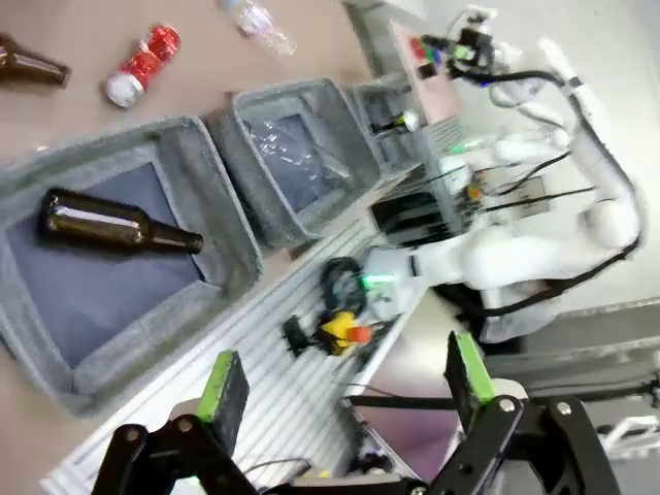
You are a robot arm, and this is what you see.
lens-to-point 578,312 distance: 126 inches
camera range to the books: not visible
